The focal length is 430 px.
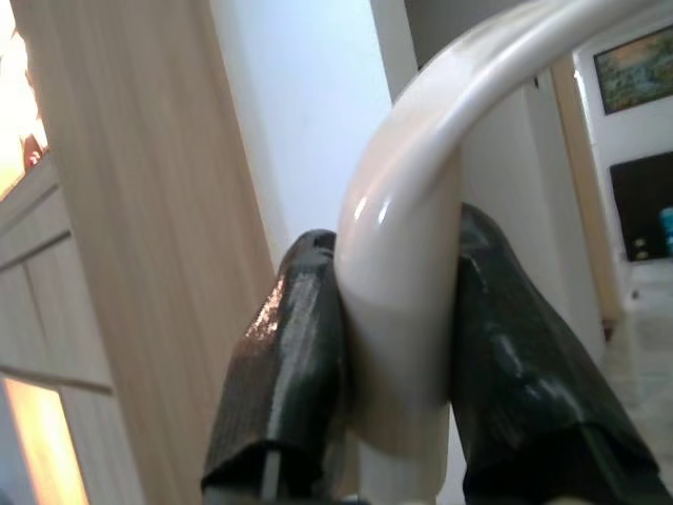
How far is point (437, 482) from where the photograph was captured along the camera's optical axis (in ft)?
0.269

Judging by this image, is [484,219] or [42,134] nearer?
[484,219]

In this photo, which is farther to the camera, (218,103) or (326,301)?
(218,103)

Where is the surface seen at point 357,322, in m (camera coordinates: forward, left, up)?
(0.066, -0.003, -0.012)

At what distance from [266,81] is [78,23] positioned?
1.110ft

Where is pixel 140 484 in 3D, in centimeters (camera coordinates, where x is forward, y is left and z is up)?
(78.5, 37.3, -44.9)

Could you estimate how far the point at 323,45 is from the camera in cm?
78.7

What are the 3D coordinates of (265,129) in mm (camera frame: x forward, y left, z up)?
(901, 158, 243)

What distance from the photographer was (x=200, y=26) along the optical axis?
2.851 ft

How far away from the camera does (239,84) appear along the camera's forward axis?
35.65 inches

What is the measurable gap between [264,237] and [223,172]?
0.181 metres

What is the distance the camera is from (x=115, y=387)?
77.1 centimetres

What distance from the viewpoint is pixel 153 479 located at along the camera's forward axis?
2.637 feet

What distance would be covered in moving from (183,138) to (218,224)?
7.33 inches

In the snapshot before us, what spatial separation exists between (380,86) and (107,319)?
63.8 centimetres

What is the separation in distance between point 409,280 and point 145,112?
862 millimetres

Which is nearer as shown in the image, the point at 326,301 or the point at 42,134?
the point at 326,301

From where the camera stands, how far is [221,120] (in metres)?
0.898

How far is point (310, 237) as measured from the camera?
7.9 cm

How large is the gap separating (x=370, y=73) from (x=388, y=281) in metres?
0.764

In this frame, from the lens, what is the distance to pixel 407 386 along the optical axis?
2.73 inches
